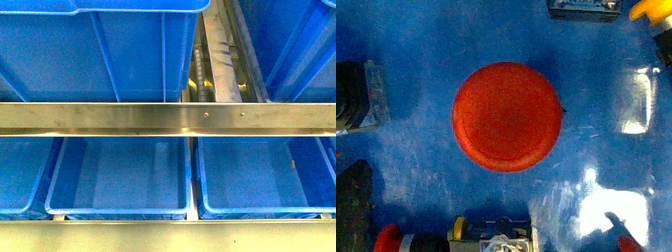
The along-axis distance from the fingertips to the central button near [505, 115] works out to 35 mm.
To be in line with the central button near [505, 115], the fingertips should slide 4 mm to the left.
